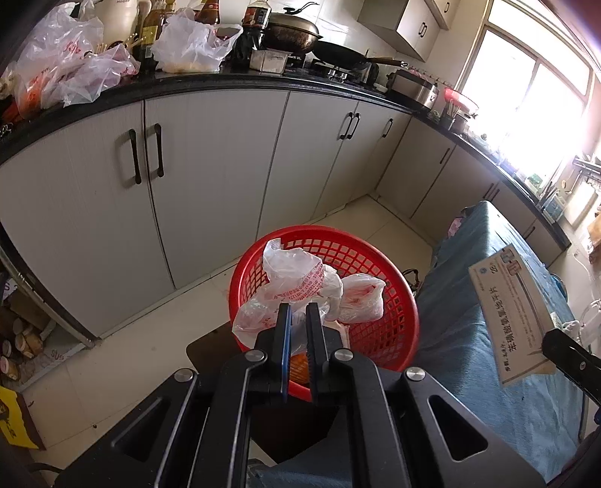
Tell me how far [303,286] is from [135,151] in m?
0.448

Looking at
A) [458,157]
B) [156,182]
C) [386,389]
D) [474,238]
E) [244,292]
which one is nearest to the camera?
[386,389]

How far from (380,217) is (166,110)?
151.1 cm

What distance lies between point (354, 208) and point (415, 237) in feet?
1.695

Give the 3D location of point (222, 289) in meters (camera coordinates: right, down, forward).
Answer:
(-0.316, 0.162, 0.910)

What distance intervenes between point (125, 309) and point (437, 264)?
0.994 metres

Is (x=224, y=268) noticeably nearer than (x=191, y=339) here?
No

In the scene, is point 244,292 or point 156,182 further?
point 156,182

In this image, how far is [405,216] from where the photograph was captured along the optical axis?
162.1cm

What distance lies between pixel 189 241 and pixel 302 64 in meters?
0.765

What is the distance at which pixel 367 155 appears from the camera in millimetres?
1188

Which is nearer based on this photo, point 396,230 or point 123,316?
point 123,316

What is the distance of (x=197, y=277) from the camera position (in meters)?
0.839

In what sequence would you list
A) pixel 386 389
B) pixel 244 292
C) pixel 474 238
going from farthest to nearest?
1. pixel 474 238
2. pixel 244 292
3. pixel 386 389

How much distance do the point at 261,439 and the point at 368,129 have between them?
1207 mm

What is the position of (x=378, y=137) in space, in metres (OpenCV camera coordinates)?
(0.446, -0.630, 1.125)

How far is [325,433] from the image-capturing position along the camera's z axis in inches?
10.24

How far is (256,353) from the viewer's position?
0.264 ft

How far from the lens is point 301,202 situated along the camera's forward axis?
104.9 centimetres

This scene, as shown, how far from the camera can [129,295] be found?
59.9 cm

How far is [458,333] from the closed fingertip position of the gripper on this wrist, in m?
0.174

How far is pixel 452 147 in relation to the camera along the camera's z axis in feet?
3.737

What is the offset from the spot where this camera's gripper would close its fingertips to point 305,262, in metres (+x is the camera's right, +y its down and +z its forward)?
(0.004, -0.027, 0.006)

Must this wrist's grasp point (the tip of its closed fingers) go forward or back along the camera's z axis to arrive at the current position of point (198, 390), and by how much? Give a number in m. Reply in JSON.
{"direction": "back", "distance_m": 0.067}

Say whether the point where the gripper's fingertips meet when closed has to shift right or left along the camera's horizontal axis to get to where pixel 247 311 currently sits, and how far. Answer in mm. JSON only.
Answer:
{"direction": "left", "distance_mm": 29}

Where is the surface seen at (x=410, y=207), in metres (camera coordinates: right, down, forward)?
(0.832, -0.320, 1.555)

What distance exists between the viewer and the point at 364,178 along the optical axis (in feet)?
4.603
